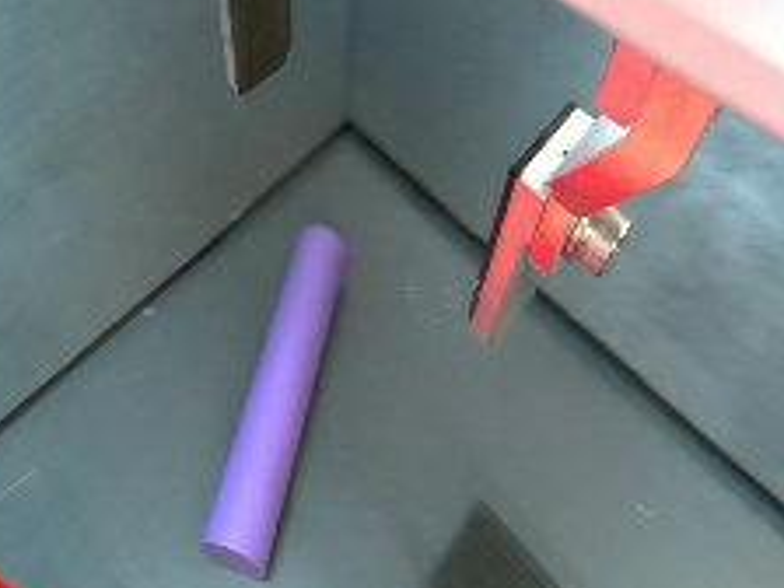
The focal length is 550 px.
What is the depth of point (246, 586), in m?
0.271
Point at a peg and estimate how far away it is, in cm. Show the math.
Pixel: (278, 397)
Endpoints: (248, 391), (309, 407)
Apparent span = √((309 - 248)² + (407 - 391)²) = 63 px
Actual span ≈ 3.2 cm
Depth = focal length × actual span / apparent span = 550 × 3.2 / 63 = 27.9 cm
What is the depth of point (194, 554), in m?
0.278
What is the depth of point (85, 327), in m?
0.323
